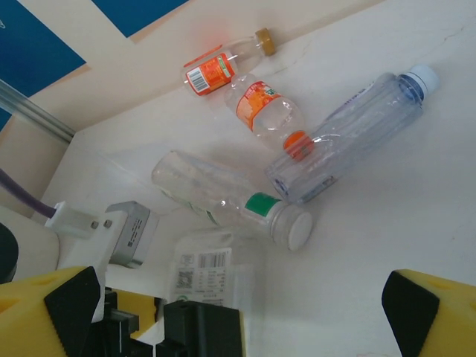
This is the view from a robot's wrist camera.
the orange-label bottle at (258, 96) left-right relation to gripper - right
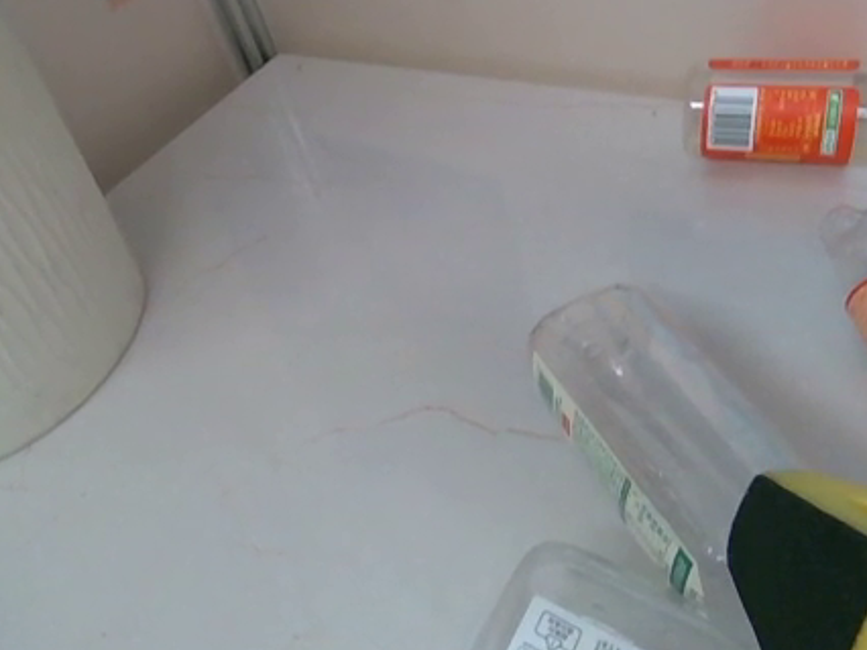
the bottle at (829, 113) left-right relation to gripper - right
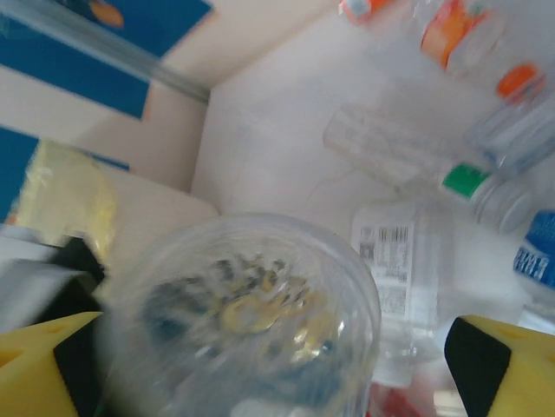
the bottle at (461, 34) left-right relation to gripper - right
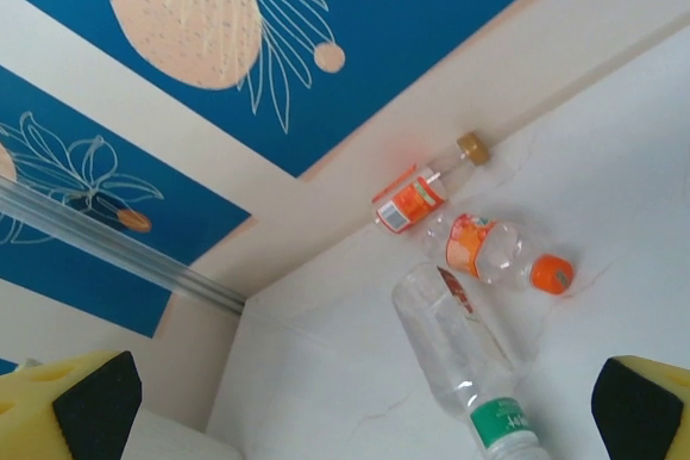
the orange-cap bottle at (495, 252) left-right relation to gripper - right
